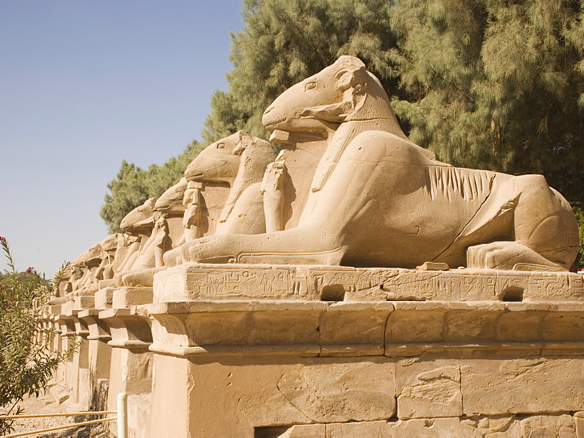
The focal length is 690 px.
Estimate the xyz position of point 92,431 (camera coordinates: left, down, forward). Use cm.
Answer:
(194, 205, 669)

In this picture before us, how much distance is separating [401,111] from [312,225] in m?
7.67

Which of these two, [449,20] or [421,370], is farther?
[449,20]

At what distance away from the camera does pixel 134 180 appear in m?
26.1

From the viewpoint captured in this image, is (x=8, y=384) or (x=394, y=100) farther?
(x=394, y=100)

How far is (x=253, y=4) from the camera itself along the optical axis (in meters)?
13.7

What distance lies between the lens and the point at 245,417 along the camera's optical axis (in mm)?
3784

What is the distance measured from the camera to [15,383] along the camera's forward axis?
20.9 ft

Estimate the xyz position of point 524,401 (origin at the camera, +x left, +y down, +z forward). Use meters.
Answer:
(-1.46, 1.14, 4.30)

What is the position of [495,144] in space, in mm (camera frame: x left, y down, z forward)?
(-3064, -1118, 10324)

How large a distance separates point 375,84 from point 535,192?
4.36ft

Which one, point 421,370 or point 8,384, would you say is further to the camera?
point 8,384

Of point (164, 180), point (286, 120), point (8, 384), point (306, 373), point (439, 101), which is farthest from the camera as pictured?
point (164, 180)

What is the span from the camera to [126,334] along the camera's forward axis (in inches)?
247

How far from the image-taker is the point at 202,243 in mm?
3956

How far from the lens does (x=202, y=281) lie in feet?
12.3

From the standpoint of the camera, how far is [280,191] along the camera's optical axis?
188 inches

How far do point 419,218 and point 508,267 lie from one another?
2.18 feet

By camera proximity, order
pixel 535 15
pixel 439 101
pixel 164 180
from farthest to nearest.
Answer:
pixel 164 180
pixel 439 101
pixel 535 15

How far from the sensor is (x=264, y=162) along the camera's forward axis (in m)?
6.41

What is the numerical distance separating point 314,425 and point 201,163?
352cm

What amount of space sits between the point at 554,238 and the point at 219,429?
8.46 ft

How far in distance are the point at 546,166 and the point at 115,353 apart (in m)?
7.06
